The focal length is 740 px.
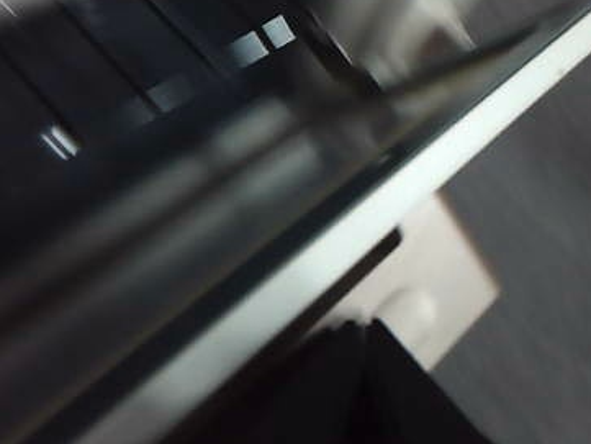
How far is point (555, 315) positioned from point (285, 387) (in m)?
0.26

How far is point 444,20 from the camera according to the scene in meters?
0.27

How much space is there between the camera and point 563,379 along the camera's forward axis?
0.32 meters

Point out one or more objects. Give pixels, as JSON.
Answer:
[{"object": "pale handle", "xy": [441, 285]}]

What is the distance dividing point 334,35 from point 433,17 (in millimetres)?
37

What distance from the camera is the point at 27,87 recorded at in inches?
10.99

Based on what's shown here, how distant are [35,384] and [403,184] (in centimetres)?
12.2

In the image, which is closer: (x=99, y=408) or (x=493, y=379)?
(x=99, y=408)

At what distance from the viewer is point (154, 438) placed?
3.63 inches

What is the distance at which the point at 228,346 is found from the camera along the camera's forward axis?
96mm

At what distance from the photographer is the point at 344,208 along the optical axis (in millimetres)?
106

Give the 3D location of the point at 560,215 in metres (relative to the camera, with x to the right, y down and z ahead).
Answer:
(0.128, -0.003, 0.351)

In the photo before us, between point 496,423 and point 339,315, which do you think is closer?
point 339,315

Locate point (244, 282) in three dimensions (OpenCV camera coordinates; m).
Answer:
(-0.007, 0.008, 0.100)

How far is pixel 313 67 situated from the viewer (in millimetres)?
293

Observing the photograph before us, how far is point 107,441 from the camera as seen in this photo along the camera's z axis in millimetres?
89
